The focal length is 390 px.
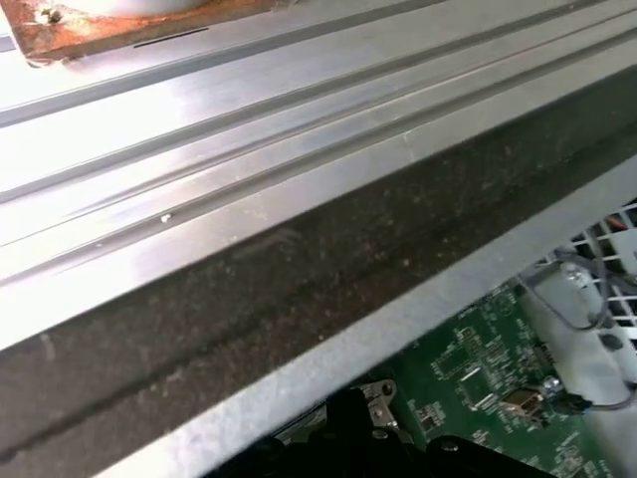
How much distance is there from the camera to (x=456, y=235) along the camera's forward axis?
0.159ft

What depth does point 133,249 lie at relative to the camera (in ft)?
0.670

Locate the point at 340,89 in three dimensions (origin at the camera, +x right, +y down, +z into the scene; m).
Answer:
(0.014, -0.099, 0.252)

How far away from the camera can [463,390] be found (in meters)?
0.206

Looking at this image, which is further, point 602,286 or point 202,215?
point 602,286

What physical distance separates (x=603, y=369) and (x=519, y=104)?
0.192 metres

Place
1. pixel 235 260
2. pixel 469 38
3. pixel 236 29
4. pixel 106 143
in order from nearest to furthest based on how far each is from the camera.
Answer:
pixel 235 260, pixel 106 143, pixel 236 29, pixel 469 38

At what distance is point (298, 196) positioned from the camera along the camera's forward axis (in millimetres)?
233

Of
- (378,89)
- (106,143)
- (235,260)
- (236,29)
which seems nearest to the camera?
(235,260)

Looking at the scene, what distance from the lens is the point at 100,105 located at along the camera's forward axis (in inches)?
8.27

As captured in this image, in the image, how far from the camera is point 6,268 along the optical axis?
186 millimetres

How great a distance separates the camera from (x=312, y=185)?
0.236m

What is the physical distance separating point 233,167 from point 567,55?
0.283 m

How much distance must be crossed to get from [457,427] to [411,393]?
0.031 meters

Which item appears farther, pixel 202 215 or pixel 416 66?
pixel 416 66

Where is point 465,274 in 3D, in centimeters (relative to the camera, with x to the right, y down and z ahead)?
(1.8, 0.4, 4.8)

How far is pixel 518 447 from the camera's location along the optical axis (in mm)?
207

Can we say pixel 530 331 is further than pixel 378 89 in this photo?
No

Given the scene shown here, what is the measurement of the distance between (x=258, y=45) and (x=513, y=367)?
0.241 meters

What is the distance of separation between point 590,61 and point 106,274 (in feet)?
1.263

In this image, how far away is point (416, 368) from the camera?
20.2cm

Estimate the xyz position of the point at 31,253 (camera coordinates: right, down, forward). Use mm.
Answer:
(-141, 5, 190)

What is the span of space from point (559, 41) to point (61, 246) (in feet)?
1.244
